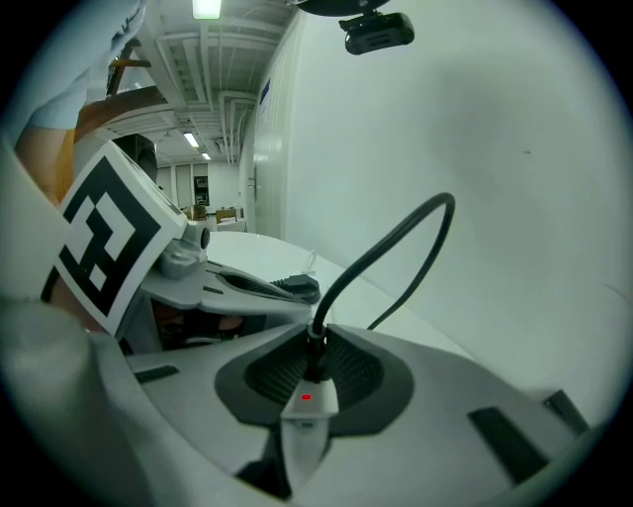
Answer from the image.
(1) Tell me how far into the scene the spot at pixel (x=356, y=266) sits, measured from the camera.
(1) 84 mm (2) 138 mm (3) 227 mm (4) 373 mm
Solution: 1
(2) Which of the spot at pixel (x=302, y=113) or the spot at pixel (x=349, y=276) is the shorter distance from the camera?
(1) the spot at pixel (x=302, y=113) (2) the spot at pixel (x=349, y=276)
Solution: 2
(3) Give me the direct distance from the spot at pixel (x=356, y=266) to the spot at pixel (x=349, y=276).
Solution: 7 mm
